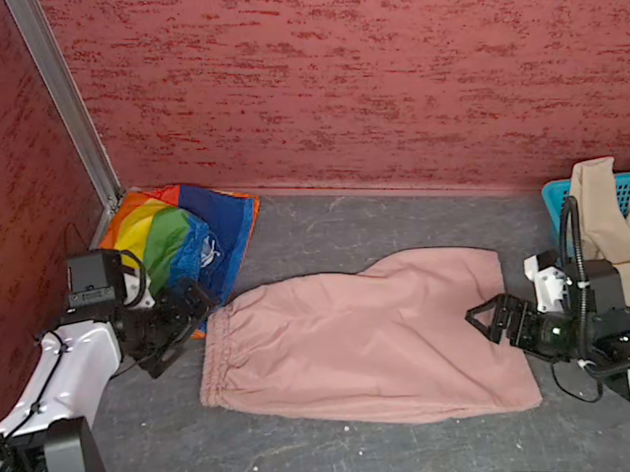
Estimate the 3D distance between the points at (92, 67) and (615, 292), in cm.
92.5
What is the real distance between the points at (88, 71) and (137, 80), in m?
0.081
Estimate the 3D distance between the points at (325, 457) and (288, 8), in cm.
69.5
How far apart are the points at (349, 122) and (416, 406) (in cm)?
53.9
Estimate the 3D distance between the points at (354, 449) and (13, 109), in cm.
74.6
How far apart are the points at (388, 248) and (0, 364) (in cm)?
65.5
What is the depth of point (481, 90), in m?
1.097
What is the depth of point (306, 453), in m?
0.897
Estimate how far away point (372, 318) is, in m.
1.035
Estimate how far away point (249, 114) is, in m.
1.122
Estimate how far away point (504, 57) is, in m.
1.039
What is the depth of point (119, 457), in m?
0.893
